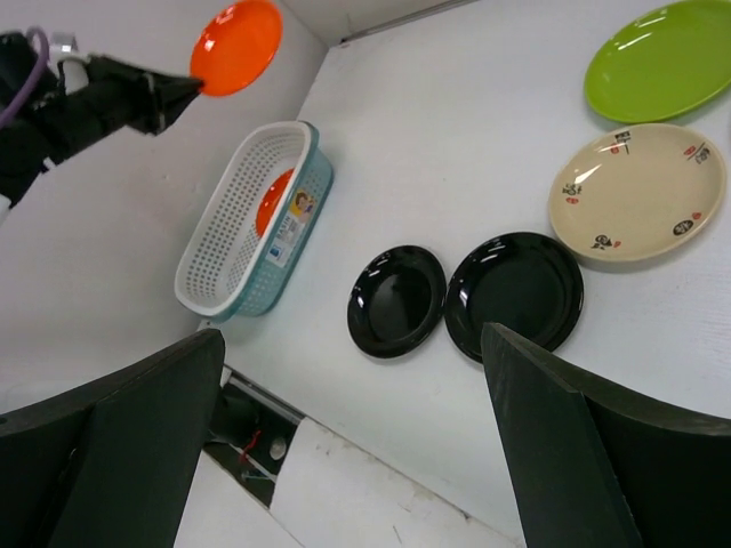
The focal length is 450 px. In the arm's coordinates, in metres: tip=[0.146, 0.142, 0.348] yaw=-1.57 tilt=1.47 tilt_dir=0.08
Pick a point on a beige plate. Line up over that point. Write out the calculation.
Beige plate: at (643, 187)
Going straight down, the gripper lands at: (609, 465)
Gap right in the image ≈ 0.100 m
Gap up in the image ≈ 0.240 m
Image right, in the arm's axes = (cos(yaw), sin(yaw)) = (cos(-1.57), sin(-1.57)) = (0.001, -1.000)
Image up, in the arm's axes = (-sin(yaw), cos(yaw)) = (1.000, 0.001)
Move = gap right × image right + gap up × image up = 0.100 × (0.001, -1.000) + 0.240 × (1.000, 0.001) = (0.240, -0.100) m
Target = tip + move = (0.146, 0.142) + (0.240, -0.100) = (0.386, 0.042) m
Length of the move = √(0.240² + (-0.100)²) = 0.260 m
Lined up before the move (within 0.02 m)? 0.260 ≥ 0.02, so no
